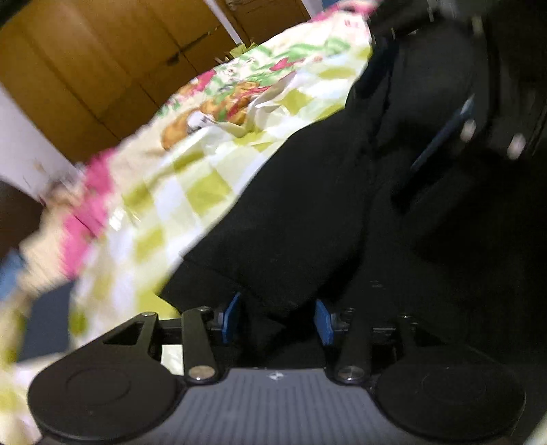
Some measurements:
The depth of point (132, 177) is 23 in.
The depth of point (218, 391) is 2 in.
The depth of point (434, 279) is 5 in.
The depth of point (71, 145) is 57 in.
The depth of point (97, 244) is 14 in.
